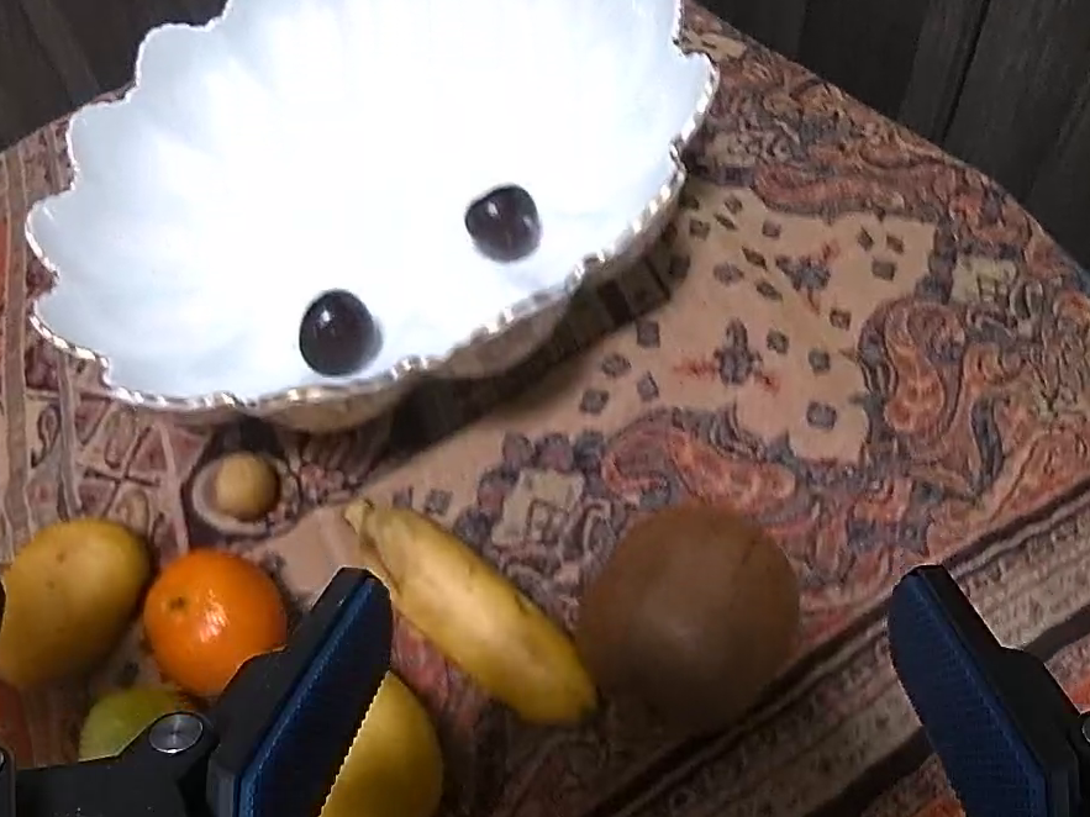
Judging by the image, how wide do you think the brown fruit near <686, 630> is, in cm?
Roughly 5.2 cm
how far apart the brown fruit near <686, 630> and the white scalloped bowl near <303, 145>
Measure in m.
Roughly 0.294 m
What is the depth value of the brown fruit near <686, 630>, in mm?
Roughly 177 mm
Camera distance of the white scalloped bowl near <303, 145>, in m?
Roughly 0.336 m
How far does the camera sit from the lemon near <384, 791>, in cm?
Roughly 15.9 cm
